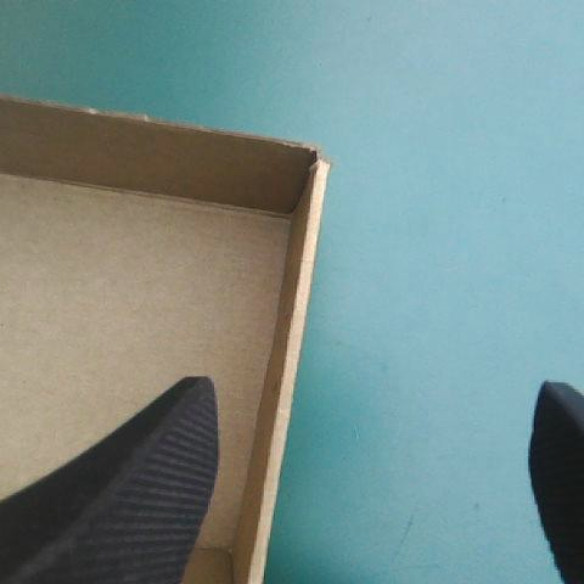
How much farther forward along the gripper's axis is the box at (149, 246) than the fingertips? 19 cm
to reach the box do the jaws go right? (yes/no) No
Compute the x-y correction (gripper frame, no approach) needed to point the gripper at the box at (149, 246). Left: 12 cm, down: 3 cm
